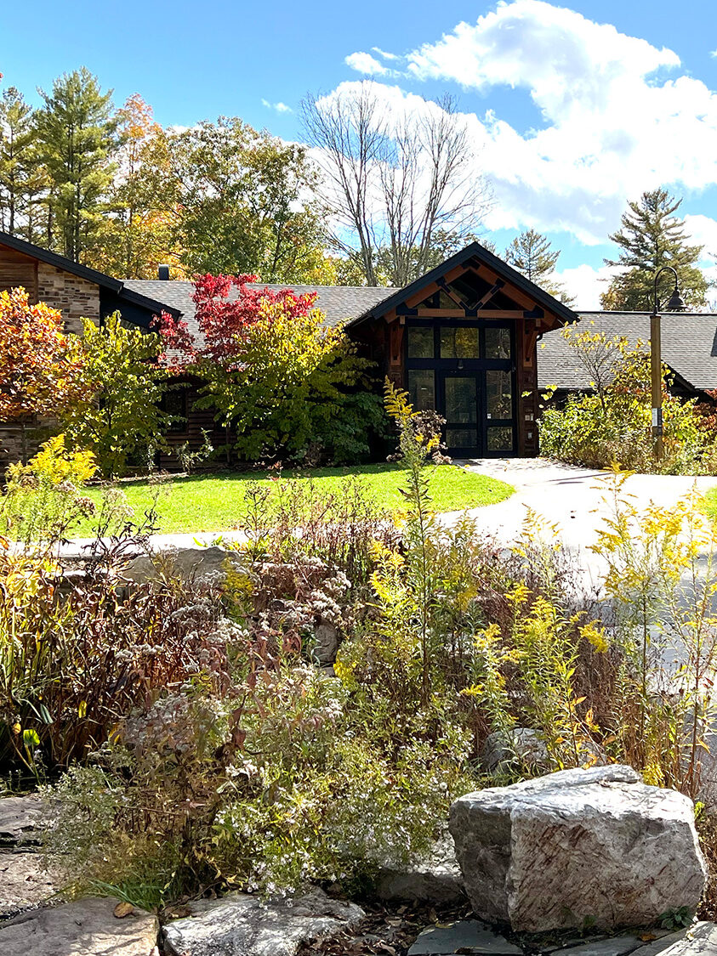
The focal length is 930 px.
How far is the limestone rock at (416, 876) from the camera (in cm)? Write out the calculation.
Edges: (377, 879), (463, 879)
Real size ≈ 26.7 cm
Apparent size = 463 − 377 = 86 px
Distance = focal length × real size ÷ apparent size = 930 × 26.7 ÷ 86 = 288.7 cm
